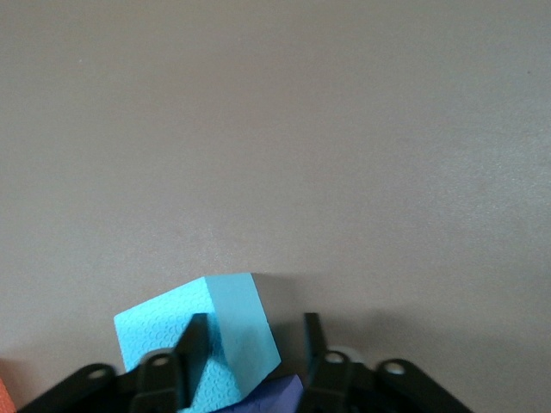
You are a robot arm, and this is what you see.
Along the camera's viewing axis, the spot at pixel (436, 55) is 204 millimeters out.
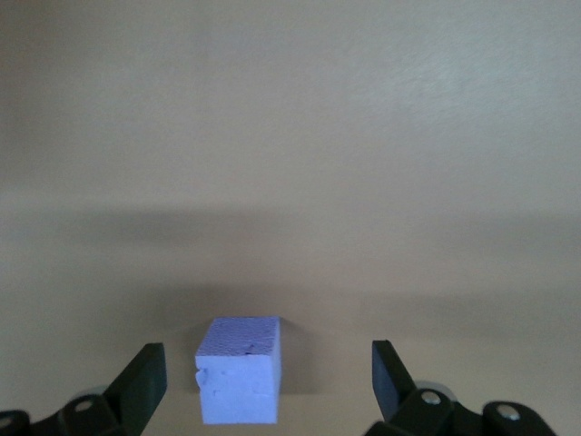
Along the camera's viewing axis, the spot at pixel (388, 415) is 124 millimeters out.
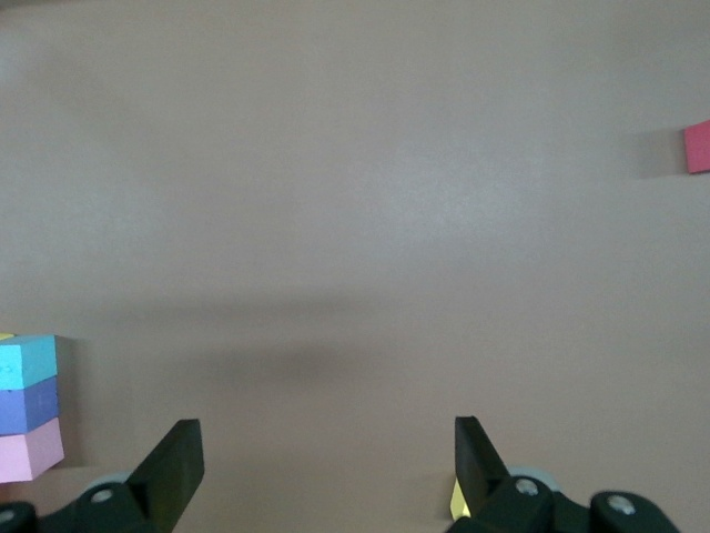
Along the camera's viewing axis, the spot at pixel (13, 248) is 606 millimeters out.
